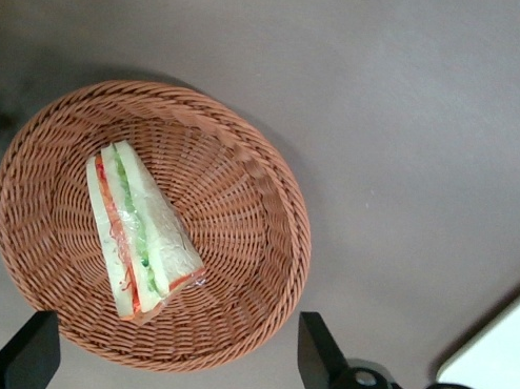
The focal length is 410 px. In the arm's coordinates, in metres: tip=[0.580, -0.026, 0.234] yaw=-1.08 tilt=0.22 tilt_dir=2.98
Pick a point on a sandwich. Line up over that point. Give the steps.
Sandwich: pixel (138, 233)
Spot straight below the gripper: (230, 161)
Error right in the picture ≈ -0.065 m
Error up in the picture ≈ -0.037 m
Picture right, in the arm's axes = (cos(yaw), sin(yaw)) = (cos(-1.08), sin(-1.08)) = (0.471, -0.882)
Picture up, in the arm's axes = (-sin(yaw), cos(yaw)) = (0.882, 0.471)
Move = error right × picture right + error up × picture up = -0.065 × (0.471, -0.882) + (-0.037) × (0.882, 0.471) = (-0.063, 0.040) m
Goal = tip + move = (0.580, -0.026) + (-0.063, 0.040) = (0.517, 0.014) m
Distance to move = √((-0.063)² + 0.040²) = 0.075 m
Lined up before moving (within 0.02 m)? 0.075 ≥ 0.02, so no
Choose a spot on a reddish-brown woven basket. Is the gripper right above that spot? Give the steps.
Reddish-brown woven basket: pixel (262, 192)
Spot straight below the gripper: (230, 161)
Error right in the picture ≈ 0.029 m
Error up in the picture ≈ -0.028 m
Picture right, in the arm's axes = (cos(yaw), sin(yaw)) = (cos(-1.08), sin(-1.08)) = (0.471, -0.882)
Picture up, in the arm's axes = (-sin(yaw), cos(yaw)) = (0.882, 0.471)
Move = error right × picture right + error up × picture up = 0.029 × (0.471, -0.882) + (-0.028) × (0.882, 0.471) = (-0.011, -0.039) m
Goal = tip + move = (0.580, -0.026) + (-0.011, -0.039) = (0.569, -0.065) m
Distance to move = √((-0.011)² + (-0.039)²) = 0.041 m
Lined up (within 0.02 m)? 0.041 ≥ 0.02, so no
